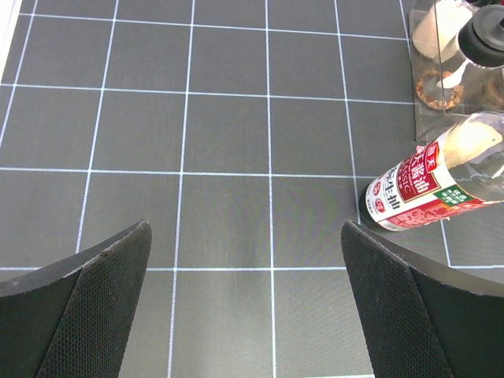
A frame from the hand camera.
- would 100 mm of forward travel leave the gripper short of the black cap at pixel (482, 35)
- yes
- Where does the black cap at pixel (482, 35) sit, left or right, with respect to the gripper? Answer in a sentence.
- Measured against the claw, the black cap at pixel (482, 35) lies right.
